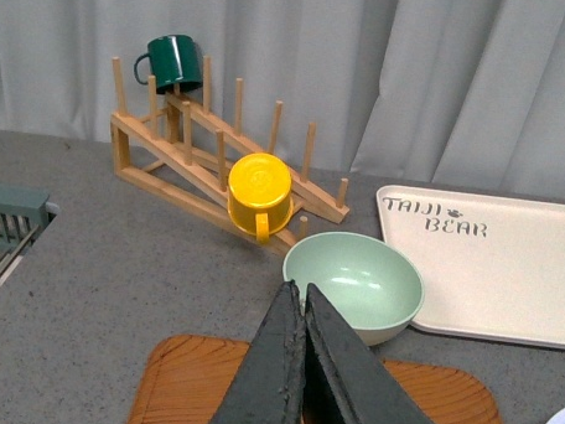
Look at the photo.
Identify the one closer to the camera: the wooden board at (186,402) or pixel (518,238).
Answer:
Between pixel (518,238) and the wooden board at (186,402), the nearer to the camera turns out to be the wooden board at (186,402).
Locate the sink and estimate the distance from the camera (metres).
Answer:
This image doesn't seem to have a sink in it.
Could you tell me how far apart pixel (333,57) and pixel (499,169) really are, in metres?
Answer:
Measured point to point, pixel (333,57) and pixel (499,169) are 0.305 metres apart.
